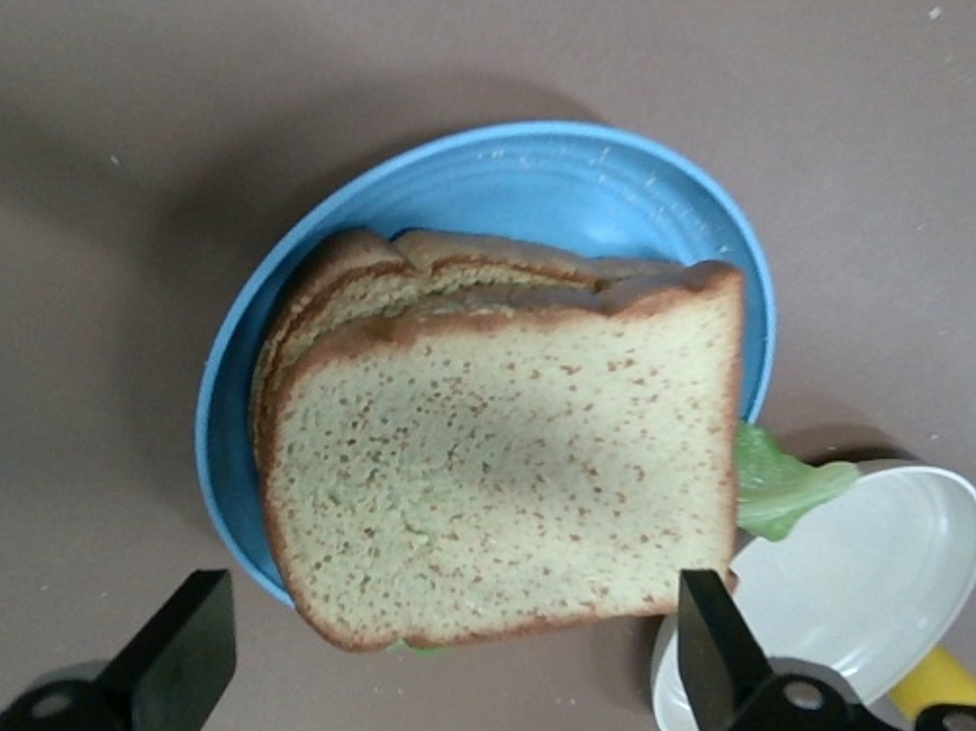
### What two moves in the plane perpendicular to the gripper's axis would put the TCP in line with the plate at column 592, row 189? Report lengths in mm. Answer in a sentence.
The gripper should go 37 mm to the right and 90 mm up.

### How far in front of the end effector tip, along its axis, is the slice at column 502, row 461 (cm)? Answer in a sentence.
Looking down the gripper's axis, the fingertips are behind the slice at column 502, row 461 by 3.5 cm.

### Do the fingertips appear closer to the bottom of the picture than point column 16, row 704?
No.

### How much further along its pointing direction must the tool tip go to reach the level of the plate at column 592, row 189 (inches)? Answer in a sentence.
The approach depth from the fingertips to the plate at column 592, row 189 is about 3.3 in.

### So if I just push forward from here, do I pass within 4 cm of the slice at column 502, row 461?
yes

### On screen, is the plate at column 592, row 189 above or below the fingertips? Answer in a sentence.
The plate at column 592, row 189 appears above the fingertips in the image.

